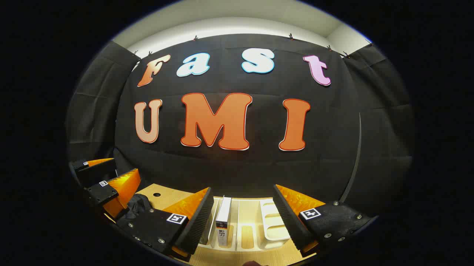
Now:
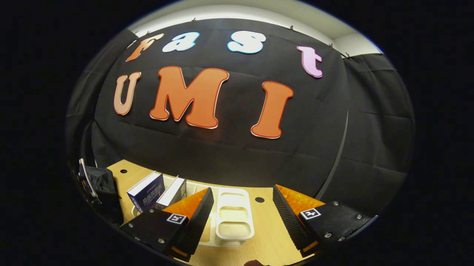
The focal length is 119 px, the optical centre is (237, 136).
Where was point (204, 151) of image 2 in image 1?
[238, 170]
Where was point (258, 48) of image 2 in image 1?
[271, 67]
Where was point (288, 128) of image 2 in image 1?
[310, 139]
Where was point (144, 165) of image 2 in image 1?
[177, 187]
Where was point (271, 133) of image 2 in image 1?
[297, 146]
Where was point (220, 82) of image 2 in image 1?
[245, 106]
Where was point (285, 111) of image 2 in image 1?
[306, 124]
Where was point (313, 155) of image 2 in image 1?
[335, 158]
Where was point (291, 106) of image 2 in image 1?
[310, 118]
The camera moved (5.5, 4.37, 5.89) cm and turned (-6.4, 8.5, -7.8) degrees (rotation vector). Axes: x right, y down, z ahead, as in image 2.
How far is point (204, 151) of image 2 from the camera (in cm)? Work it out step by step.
Same point in image 1: (238, 170)
Lens distortion: too large to triangulate
Depth ≈ 55.8 cm
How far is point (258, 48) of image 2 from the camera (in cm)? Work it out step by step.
Same point in image 1: (271, 67)
Lens distortion: too large to triangulate
Depth ≈ 43.3 cm
